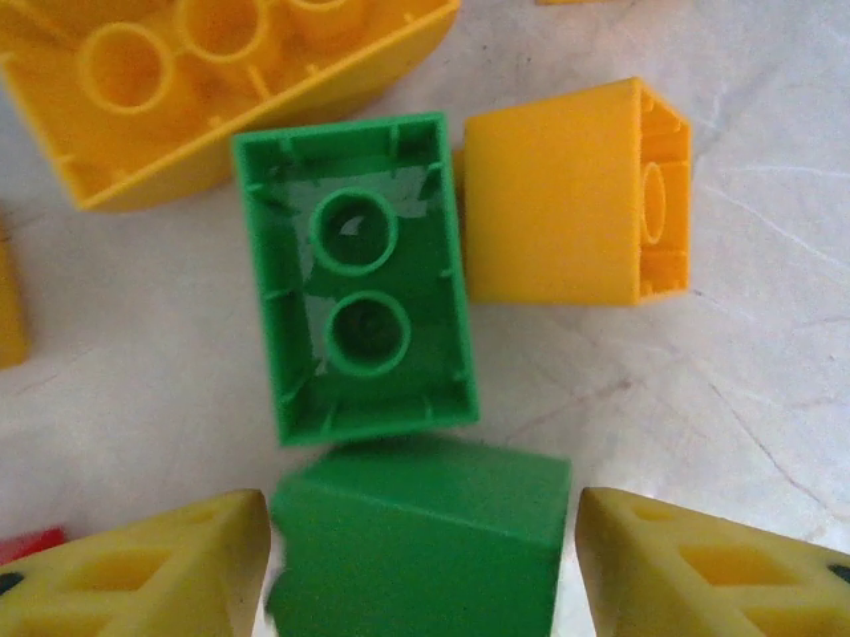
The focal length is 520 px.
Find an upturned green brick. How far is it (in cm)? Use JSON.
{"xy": [360, 313], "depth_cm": 8.8}
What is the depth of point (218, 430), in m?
0.103
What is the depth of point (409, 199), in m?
0.085
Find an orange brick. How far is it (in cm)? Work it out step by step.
Location: (571, 193)
Edges: (573, 93), (573, 304)
Apparent span = 304 - 93 = 211 px
Physical span ~ 3.1 cm
Depth = focal length * physical span / apparent span = 520 * 3.1 / 211 = 7.6 cm
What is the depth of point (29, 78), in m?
0.075
